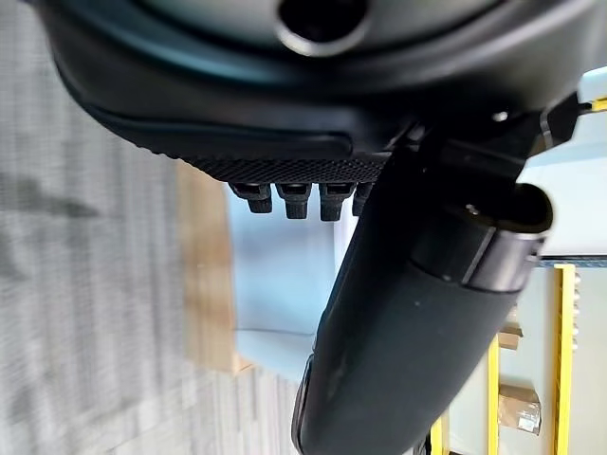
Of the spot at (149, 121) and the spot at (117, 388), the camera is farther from the spot at (117, 388).
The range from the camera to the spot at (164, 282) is 687 mm.
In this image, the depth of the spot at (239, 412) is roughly 859 mm.
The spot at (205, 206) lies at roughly 650 mm from the camera.
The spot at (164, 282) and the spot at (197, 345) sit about 171 mm from each other.
